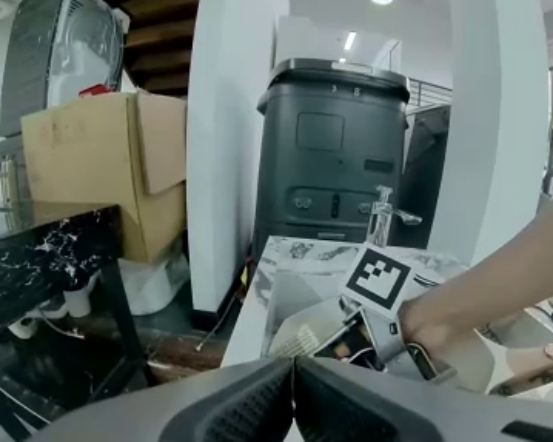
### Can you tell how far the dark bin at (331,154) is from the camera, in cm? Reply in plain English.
The dark bin at (331,154) lies at roughly 80 cm from the camera.

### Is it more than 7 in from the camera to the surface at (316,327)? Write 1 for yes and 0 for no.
1

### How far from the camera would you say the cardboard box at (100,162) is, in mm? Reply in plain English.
The cardboard box at (100,162) is at a depth of 553 mm.

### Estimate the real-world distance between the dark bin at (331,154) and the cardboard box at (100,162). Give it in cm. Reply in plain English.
The 3D distance between the dark bin at (331,154) and the cardboard box at (100,162) comes to 72 cm.

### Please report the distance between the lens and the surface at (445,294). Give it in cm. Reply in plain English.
The surface at (445,294) sits 20 cm from the camera.

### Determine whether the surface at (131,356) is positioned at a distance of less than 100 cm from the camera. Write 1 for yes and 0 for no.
1

